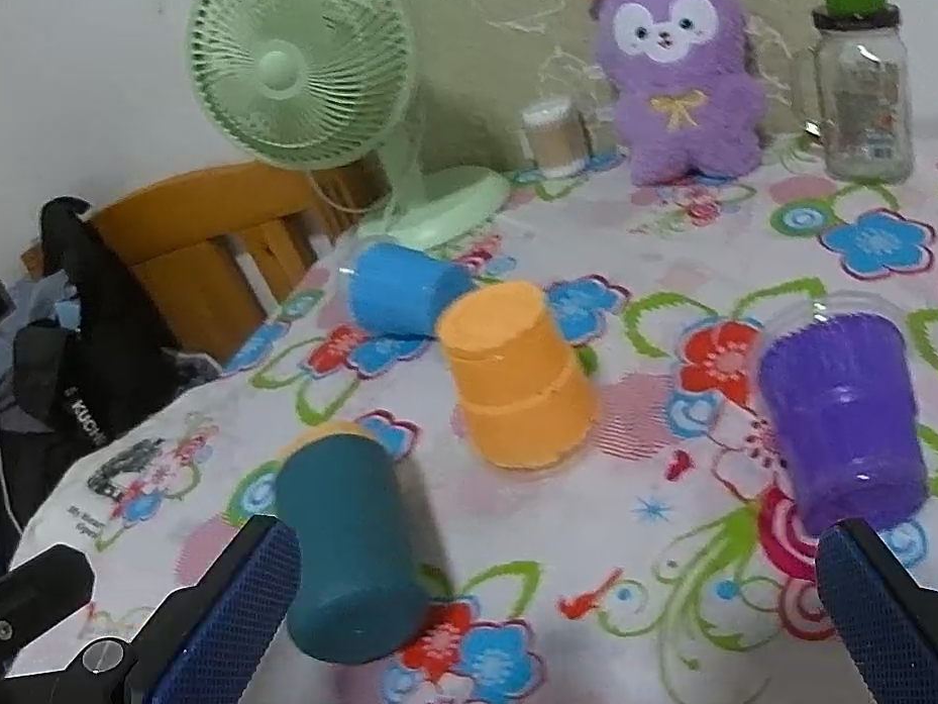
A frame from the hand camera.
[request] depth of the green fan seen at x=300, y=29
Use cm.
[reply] 41.5
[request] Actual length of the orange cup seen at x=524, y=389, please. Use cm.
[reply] 9.1
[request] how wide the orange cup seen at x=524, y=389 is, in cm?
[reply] 5.9
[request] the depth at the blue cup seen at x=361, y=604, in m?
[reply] 0.219
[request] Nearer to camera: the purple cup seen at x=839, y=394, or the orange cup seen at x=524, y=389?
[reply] purple cup
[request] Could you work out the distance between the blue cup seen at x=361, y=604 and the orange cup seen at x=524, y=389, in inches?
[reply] 4.7
